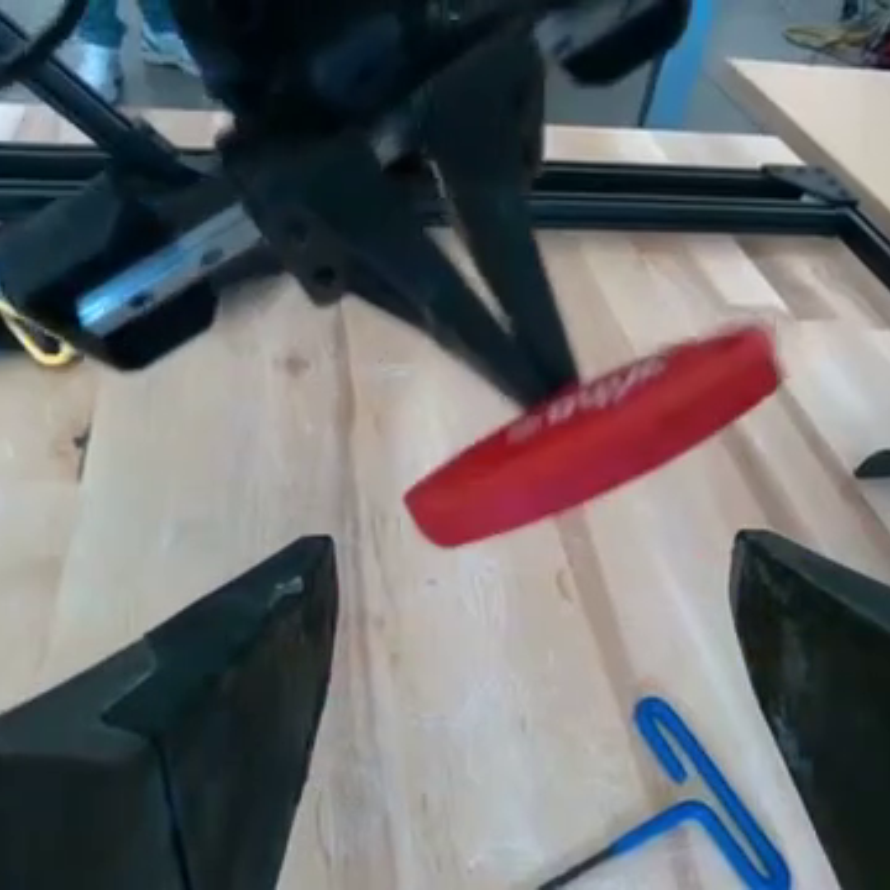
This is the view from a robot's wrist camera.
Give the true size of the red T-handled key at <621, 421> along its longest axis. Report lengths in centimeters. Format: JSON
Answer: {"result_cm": 7.3}
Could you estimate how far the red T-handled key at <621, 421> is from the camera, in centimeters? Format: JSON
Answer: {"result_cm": 14.4}
